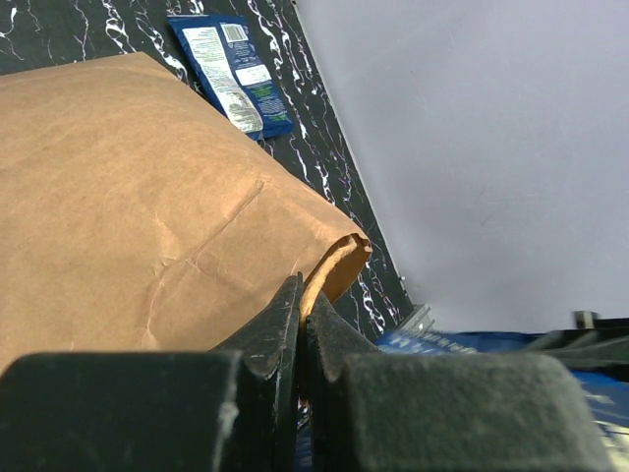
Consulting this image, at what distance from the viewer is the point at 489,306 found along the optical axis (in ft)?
2.418

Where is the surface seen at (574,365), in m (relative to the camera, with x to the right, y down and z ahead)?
(0.152, 0.072, 0.216)

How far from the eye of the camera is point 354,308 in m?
0.671

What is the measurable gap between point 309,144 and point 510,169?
1.116 feet

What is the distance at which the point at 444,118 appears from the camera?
0.671 metres

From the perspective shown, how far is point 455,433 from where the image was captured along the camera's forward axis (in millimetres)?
29

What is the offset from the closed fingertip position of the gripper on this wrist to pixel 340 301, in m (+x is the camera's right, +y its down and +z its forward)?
(0.058, 0.087, 0.502)

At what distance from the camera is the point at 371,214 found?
77.0 centimetres

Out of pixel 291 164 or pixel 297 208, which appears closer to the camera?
pixel 297 208

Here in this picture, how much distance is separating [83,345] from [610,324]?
1.008 feet

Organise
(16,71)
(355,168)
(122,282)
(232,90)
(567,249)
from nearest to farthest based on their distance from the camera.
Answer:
(122,282) → (16,71) → (232,90) → (567,249) → (355,168)

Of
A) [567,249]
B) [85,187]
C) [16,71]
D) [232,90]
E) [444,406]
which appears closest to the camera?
[444,406]

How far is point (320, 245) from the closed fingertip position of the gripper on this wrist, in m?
0.025

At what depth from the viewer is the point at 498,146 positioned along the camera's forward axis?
0.630 meters

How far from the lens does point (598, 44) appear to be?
1.693ft

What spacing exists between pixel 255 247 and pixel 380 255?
605mm

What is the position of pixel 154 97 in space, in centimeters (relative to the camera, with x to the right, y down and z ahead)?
(-9.8, -9.0, 24.5)

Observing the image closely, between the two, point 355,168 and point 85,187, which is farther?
point 355,168

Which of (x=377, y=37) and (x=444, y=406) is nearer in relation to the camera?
(x=444, y=406)

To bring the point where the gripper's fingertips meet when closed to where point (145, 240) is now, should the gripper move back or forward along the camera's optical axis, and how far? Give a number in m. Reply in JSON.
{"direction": "forward", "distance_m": 0.031}

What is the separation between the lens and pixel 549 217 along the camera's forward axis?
0.617 m

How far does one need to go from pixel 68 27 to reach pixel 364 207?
0.532m

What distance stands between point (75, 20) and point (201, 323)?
1.504 ft

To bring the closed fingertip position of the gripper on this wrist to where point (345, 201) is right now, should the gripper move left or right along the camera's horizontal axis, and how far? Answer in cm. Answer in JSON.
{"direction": "right", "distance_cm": 7.2}

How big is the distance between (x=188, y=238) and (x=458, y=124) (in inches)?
23.85

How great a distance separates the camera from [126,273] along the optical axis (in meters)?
0.173

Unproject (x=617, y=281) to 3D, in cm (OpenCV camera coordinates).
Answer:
(48.0, 6.7, 58.9)
